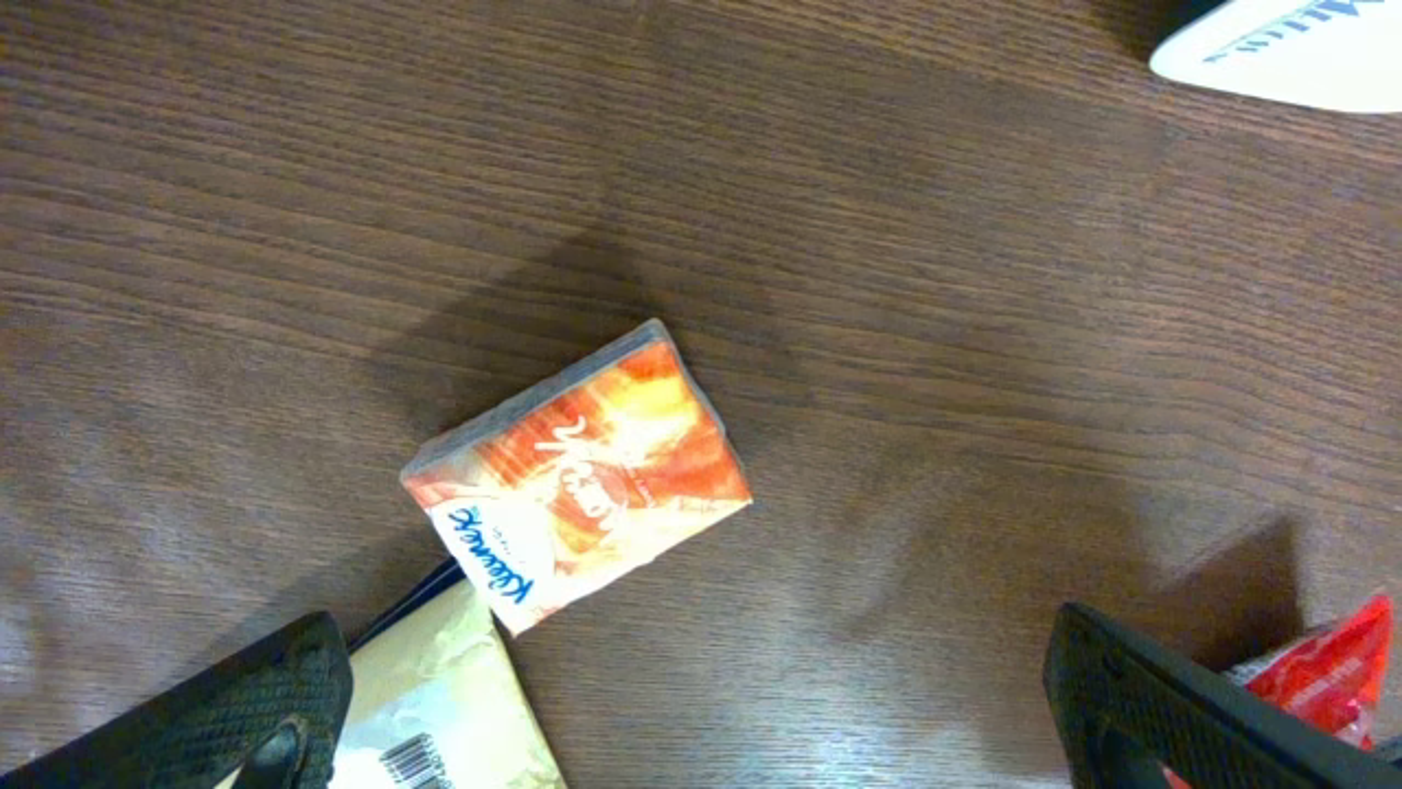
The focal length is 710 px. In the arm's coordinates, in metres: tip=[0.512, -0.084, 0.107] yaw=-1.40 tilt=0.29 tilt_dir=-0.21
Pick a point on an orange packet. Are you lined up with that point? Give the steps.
Orange packet: pixel (585, 474)
Going straight down, the gripper lands at: (661, 469)
Offset right in the image ≈ -0.018 m
Offset up in the image ≈ 0.000 m
Image right, in the arm's axes = (cos(yaw), sin(yaw)) = (cos(-1.40), sin(-1.40)) = (0.170, -0.985)
Image up, in the arm's axes = (-sin(yaw), cos(yaw)) = (0.985, 0.170)
Move = offset right × image right + offset up × image up = -0.018 × (0.170, -0.985) + 0.000 × (0.985, 0.170) = (-0.003, 0.018) m
Target = tip + move = (0.512, -0.084) + (-0.003, 0.018) = (0.509, -0.066) m
Length of the move = √((-0.003)² + 0.018²) = 0.018 m
Lined up (within 0.02 m)? 0.018 < 0.02, so yes
